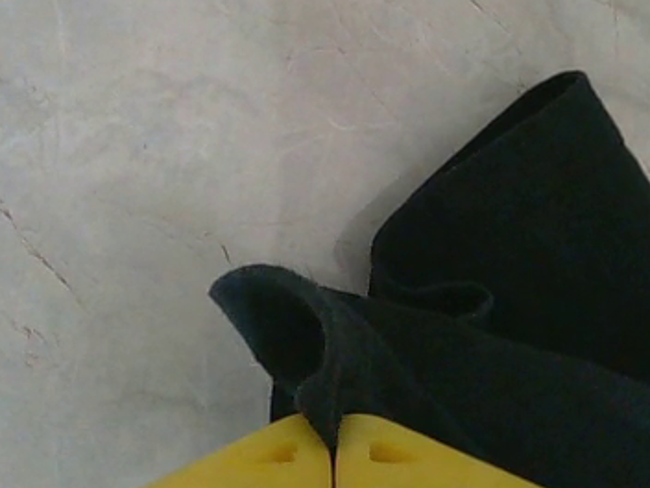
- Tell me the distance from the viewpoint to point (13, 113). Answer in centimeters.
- 17.6 centimeters.
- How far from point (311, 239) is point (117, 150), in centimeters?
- 5.5 centimeters.
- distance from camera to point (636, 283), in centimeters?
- 19.8 centimeters.
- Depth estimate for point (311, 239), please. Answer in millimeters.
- 194 millimeters.
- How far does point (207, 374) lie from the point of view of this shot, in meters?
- 0.190 meters.
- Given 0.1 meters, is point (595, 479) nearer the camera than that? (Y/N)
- N.
